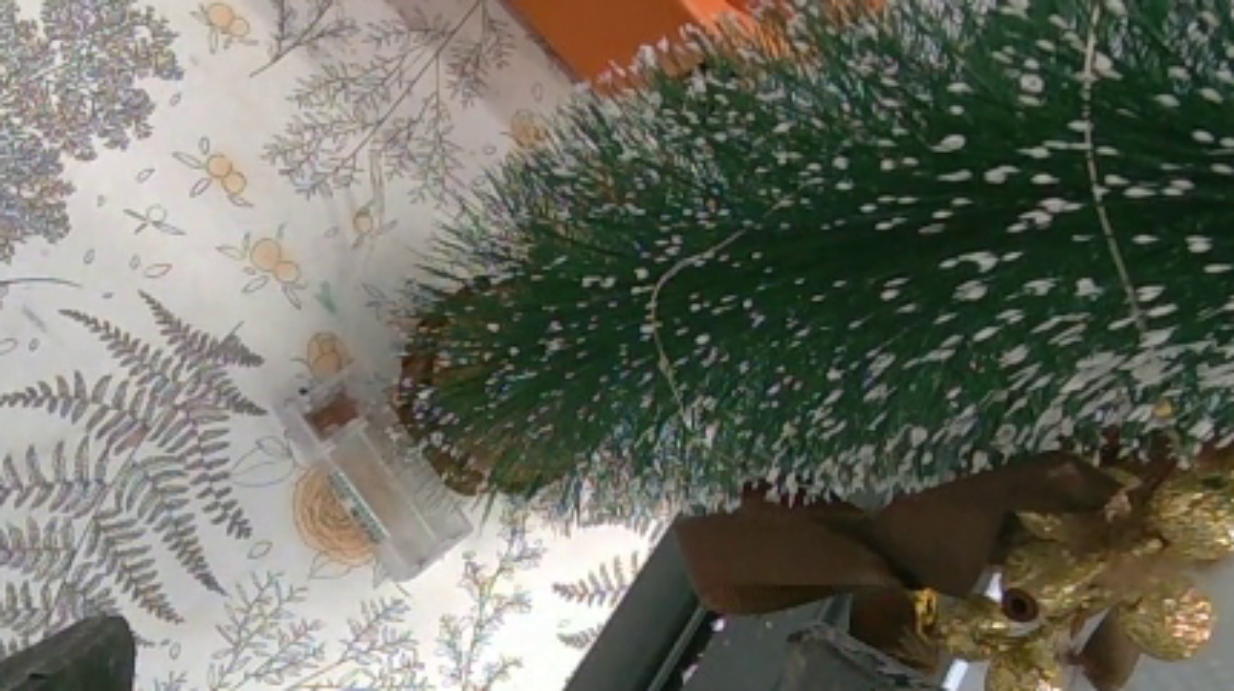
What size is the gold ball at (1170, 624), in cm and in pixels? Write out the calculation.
True size ≈ 1.4 cm
Edge pixels: (1133, 643), (1213, 603)
Size in pixels = √((1213 - 1133)² + (643 - 603)²) = 89 px
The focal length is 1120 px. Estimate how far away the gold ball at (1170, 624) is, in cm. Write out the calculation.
Distance = focal length × true size / size in pixels = 1120 × 1.4 / 89 = 17.6 cm
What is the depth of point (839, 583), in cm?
19.1
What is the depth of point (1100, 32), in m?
0.135
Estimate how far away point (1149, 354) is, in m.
0.136
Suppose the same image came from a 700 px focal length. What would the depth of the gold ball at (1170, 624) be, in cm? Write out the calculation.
Distance = focal length × true size / size in pixels = 700 × 1.4 / 89 = 11.0 cm
